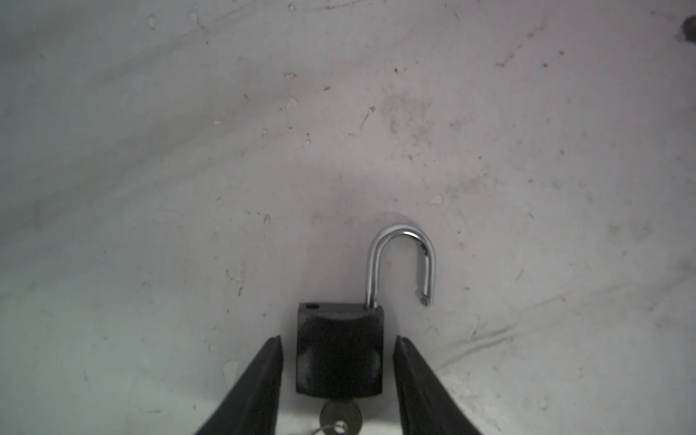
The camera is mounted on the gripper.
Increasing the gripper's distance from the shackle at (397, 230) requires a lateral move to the left.
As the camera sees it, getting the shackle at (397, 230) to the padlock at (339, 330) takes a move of 23 mm left, 32 mm down and 11 mm back.
